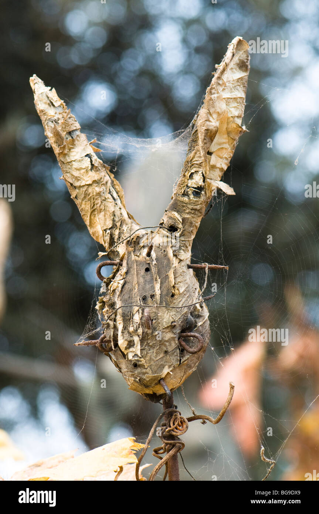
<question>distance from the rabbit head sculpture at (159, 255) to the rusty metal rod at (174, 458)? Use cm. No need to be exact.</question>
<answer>~14 centimetres</answer>
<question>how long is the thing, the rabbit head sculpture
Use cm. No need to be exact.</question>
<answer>That's around 23 centimetres.</answer>
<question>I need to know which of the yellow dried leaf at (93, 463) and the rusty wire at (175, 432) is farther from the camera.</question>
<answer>The farther one is the yellow dried leaf.</answer>
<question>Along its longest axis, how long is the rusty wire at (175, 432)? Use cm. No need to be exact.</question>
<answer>I'd say 8 centimetres.</answer>
